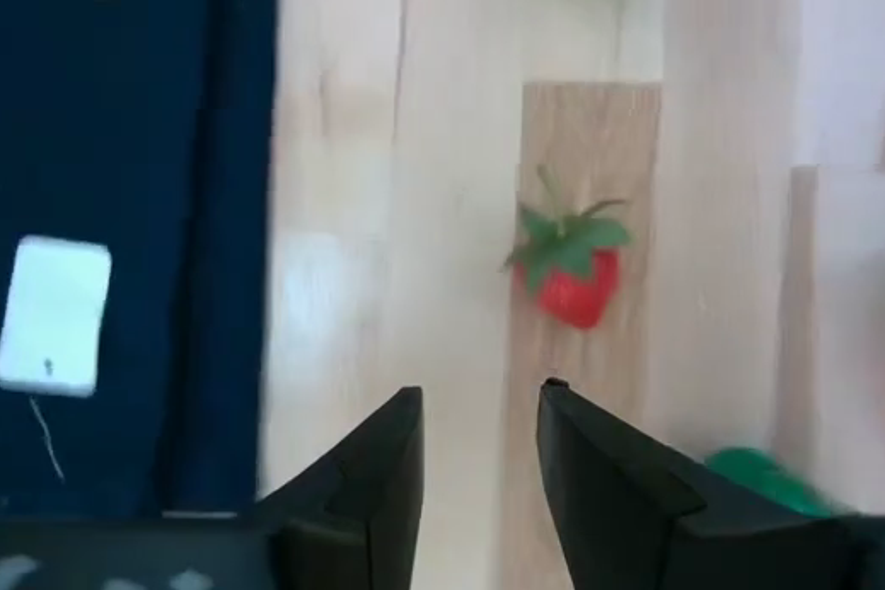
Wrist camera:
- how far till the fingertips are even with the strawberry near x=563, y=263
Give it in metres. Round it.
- roughly 0.06 metres
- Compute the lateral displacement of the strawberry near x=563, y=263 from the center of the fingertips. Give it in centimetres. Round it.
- 3 centimetres to the right
